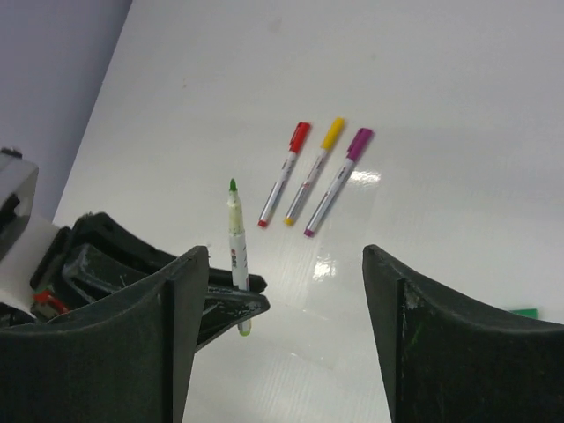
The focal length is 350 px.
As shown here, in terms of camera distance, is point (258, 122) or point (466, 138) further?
point (258, 122)

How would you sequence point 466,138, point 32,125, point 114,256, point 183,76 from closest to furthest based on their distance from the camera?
point 114,256
point 466,138
point 183,76
point 32,125

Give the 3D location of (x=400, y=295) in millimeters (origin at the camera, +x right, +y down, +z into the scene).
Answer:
(33, 23, 101)

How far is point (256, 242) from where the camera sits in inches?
17.03

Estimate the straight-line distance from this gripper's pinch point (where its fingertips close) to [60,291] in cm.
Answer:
11.4

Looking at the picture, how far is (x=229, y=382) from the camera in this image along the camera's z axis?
1.331 ft

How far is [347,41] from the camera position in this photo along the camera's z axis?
441 mm

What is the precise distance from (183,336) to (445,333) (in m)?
0.081

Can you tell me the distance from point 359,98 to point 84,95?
0.564 meters

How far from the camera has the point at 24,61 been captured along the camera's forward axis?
1.919ft

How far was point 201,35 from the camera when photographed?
0.569 m

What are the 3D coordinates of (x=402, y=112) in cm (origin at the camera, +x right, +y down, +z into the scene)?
(12.9, -11.7, 38.7)

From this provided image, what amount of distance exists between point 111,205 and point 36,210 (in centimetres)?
19.4

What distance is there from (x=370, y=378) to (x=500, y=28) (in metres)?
0.385

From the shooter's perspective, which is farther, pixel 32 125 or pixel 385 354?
pixel 32 125

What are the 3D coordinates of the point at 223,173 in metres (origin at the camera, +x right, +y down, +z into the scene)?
(-0.090, -0.060, 0.481)

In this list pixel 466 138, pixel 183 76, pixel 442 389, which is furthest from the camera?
pixel 183 76

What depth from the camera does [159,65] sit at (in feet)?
1.971

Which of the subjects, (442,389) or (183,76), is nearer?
(442,389)

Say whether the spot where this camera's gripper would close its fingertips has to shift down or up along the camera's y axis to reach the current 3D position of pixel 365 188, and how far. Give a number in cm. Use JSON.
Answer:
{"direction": "up", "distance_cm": 4.7}

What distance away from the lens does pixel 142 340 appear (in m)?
0.083

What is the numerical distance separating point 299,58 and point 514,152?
0.290 metres

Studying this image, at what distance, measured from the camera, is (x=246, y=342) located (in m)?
0.408

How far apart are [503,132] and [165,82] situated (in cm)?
50.8

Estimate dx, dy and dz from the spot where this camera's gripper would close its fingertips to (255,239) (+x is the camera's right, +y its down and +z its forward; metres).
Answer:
(-0.040, 0.013, 0.285)

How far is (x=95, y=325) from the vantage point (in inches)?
2.62

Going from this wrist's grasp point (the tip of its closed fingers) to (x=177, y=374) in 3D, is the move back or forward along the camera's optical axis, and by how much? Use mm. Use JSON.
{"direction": "back", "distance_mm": 42}
